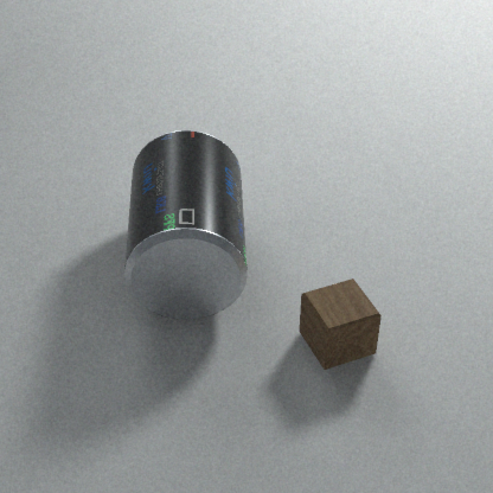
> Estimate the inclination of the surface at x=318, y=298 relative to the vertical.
~90 deg
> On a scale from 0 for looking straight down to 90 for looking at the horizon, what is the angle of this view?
~49 deg
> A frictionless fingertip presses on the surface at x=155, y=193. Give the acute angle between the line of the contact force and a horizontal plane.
~61 deg
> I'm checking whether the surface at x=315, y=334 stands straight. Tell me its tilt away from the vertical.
~0 deg
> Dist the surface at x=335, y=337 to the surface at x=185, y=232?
~106 mm
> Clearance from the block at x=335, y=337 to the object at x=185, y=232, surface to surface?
~35 mm
